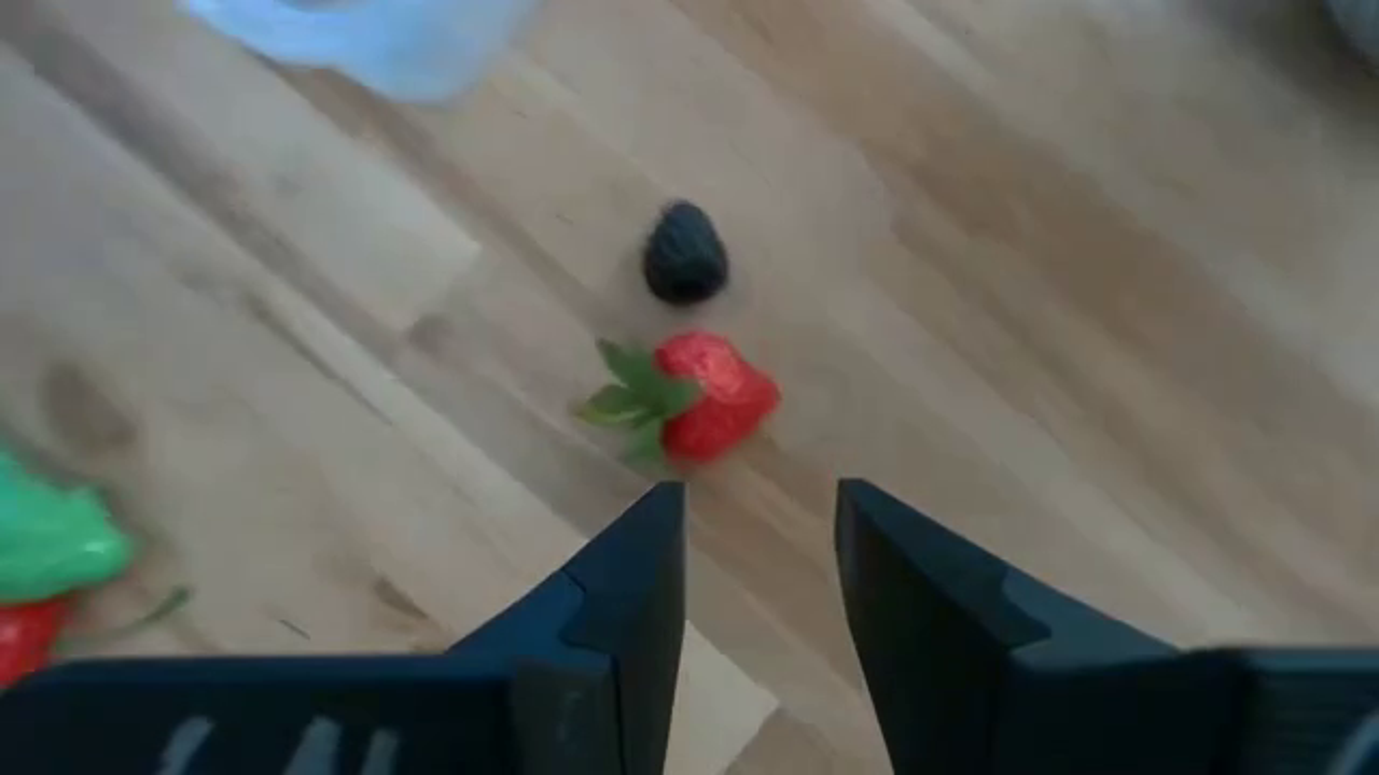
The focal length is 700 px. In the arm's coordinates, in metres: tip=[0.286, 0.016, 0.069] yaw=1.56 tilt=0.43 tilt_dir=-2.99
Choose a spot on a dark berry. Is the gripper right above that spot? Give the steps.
Dark berry: at (686, 257)
Going straight down, the gripper lands at: (764, 476)
Gap right in the picture: about -0.020 m
Gap up in the picture: about 0.056 m
Picture right, in the arm's axes = (cos(yaw), sin(yaw)) = (cos(1.56), sin(1.56)) = (0.011, 1.000)
Picture up, in the arm's axes = (-sin(yaw), cos(yaw)) = (-1.000, 0.011)
Move = gap right * picture right + gap up * picture up = -0.020 * (0.011, 1.000) + 0.056 * (-1.000, 0.011) = (-0.056, -0.019) m
Goal = tip + move = (0.286, 0.016) + (-0.056, -0.019) = (0.230, -0.003) m
Distance to move = sqrt((-0.056)^2 + (-0.019)^2) = 0.059 m
Lined up (within 0.02 m)? 0.059 >= 0.02, so no
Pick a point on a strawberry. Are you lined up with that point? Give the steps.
Strawberry: at (692, 397)
Going straight down, the gripper lands at: (764, 476)
Gap right in the picture: about -0.018 m
Gap up in the picture: about 0.021 m
Picture right, in the arm's axes = (cos(yaw), sin(yaw)) = (cos(1.56), sin(1.56)) = (0.011, 1.000)
Picture up, in the arm's axes = (-sin(yaw), cos(yaw)) = (-1.000, 0.011)
Move = gap right * picture right + gap up * picture up = -0.018 * (0.011, 1.000) + 0.021 * (-1.000, 0.011) = (-0.021, -0.018) m
Goal = tip + move = (0.286, 0.016) + (-0.021, -0.018) = (0.265, -0.002) m
Distance to move = sqrt((-0.021)^2 + (-0.018)^2) = 0.028 m
Lined up (within 0.02 m)? 0.028 >= 0.02, so no
